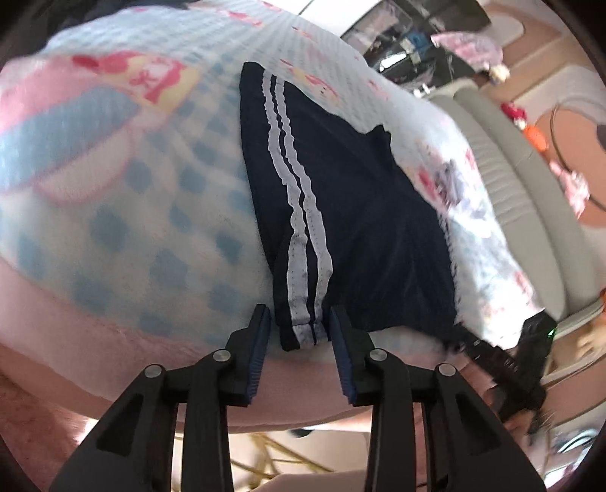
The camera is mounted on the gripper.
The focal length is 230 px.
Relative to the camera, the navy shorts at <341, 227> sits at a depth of 15.6 cm.
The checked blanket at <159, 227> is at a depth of 8.8 cm.
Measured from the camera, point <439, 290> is 23.4 cm away.
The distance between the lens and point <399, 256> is 19.4 cm.
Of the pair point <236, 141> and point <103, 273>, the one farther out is point <236, 141>.
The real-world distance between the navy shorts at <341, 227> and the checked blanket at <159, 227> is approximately 11.2 cm.
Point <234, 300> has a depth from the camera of 10.1 cm.
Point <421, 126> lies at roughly 69.0 cm from the camera.
